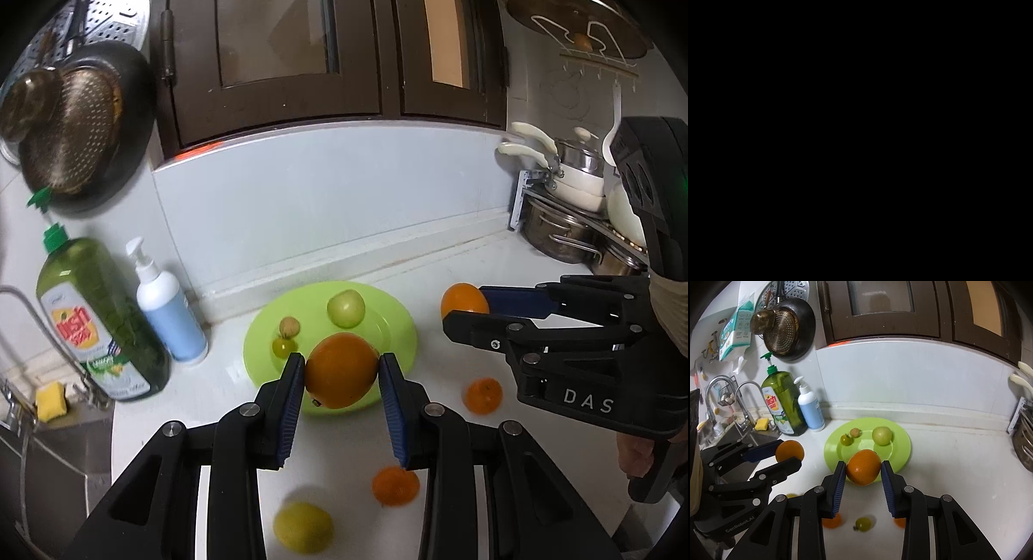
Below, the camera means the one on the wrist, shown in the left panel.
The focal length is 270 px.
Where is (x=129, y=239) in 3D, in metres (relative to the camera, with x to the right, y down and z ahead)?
(-0.289, -0.058, 0.271)

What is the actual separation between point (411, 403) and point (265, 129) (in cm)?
39.5

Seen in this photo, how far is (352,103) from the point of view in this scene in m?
0.373

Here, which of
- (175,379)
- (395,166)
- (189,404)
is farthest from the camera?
(395,166)

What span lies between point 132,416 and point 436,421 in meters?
0.377

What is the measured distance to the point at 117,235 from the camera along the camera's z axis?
10.15 inches

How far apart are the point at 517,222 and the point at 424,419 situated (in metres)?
0.670

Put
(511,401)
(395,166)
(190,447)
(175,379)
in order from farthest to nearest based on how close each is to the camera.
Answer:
1. (395,166)
2. (175,379)
3. (511,401)
4. (190,447)

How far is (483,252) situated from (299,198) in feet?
1.274

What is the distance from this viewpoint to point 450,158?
0.430 meters

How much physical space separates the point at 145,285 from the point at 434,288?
412 mm

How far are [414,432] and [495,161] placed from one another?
23.90 inches

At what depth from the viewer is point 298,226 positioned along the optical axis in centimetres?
38.2

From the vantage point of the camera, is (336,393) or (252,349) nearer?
(336,393)

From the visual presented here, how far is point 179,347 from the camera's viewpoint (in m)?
0.283

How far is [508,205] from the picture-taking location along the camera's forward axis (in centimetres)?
57.5

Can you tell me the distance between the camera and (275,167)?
1.056 feet

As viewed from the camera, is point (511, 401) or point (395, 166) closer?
point (511, 401)

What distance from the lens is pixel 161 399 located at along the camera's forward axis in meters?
0.264

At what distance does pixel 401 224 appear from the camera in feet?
1.520

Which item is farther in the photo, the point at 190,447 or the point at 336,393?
the point at 336,393

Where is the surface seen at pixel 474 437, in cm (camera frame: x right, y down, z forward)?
(4.0, 4.7, 6.4)

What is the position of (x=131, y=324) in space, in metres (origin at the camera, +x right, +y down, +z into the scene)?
(-0.248, 0.049, 0.235)
